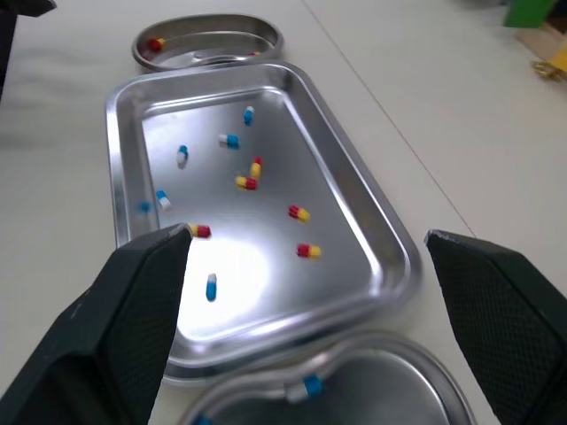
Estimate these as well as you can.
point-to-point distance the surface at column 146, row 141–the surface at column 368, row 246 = 23.0 cm
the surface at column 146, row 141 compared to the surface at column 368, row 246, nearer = the surface at column 368, row 246
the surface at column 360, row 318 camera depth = 22.8 cm
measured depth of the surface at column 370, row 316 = 23.0 cm
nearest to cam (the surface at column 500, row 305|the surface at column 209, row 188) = the surface at column 500, row 305
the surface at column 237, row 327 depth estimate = 23.7 cm
